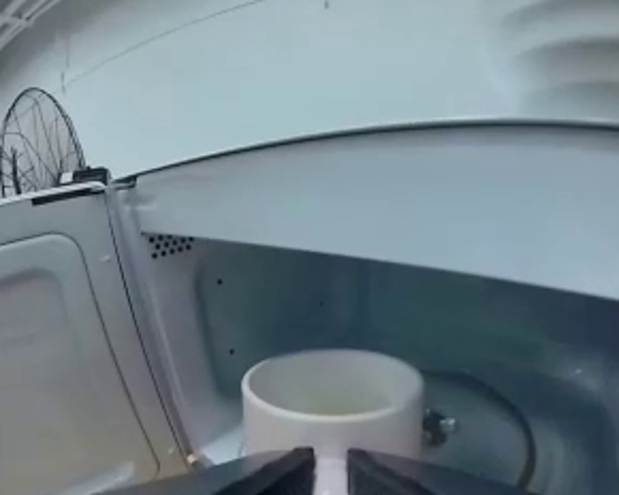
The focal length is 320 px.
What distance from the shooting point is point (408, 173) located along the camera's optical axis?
2.76 inches

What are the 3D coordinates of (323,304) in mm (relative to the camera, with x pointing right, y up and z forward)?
(15, -62, 351)

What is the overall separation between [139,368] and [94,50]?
3198 millimetres

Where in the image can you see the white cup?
(327, 402)

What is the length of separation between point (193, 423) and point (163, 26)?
2.599m

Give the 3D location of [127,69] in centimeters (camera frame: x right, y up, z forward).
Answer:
(-135.8, 134.8, 214.6)

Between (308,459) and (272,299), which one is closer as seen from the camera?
(308,459)

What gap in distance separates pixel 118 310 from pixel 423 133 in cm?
19.7

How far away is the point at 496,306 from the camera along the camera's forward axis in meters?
0.299

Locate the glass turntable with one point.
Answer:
(506, 429)

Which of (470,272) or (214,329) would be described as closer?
(470,272)

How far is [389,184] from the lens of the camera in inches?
2.92

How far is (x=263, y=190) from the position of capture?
103 mm

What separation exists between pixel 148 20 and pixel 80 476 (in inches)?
109.91

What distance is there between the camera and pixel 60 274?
0.531 feet

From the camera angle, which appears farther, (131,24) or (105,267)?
(131,24)

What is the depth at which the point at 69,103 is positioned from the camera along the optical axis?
2477 mm

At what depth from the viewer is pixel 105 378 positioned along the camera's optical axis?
0.183m

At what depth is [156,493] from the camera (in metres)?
0.061
